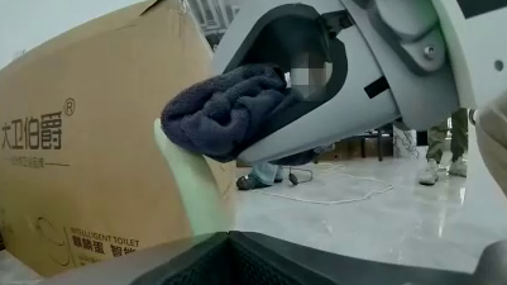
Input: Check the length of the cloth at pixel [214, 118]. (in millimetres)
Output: 79 millimeters
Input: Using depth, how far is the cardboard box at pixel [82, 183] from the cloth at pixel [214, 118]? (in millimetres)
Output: 337 millimeters
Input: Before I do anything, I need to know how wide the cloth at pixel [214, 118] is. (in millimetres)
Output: 47 millimeters
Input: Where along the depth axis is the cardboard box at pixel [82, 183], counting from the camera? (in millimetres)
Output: 299 millimeters
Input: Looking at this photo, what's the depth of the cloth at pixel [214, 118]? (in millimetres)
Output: 113 millimeters
